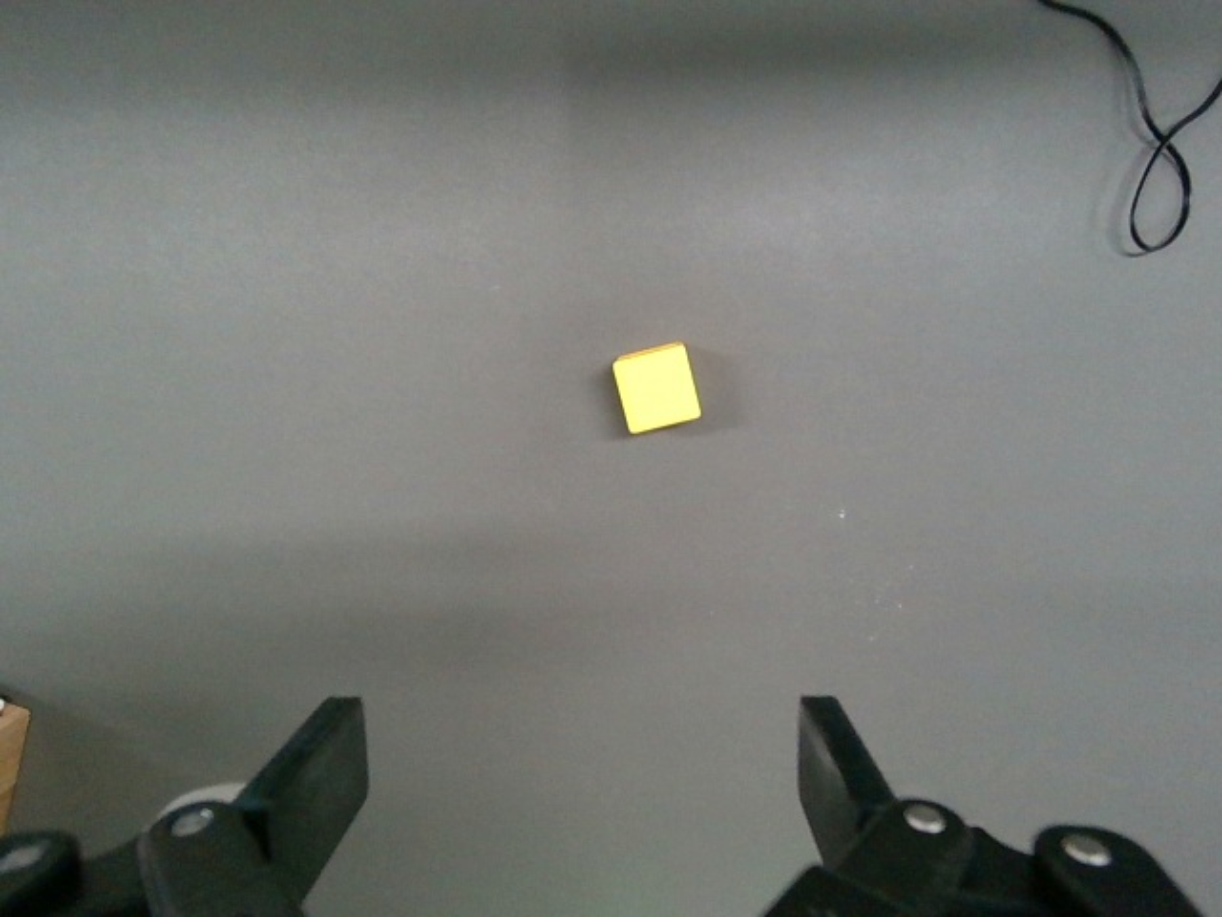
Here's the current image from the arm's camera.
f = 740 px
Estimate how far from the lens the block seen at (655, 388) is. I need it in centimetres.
49.7 cm.
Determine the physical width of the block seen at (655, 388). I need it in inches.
2.1 in.
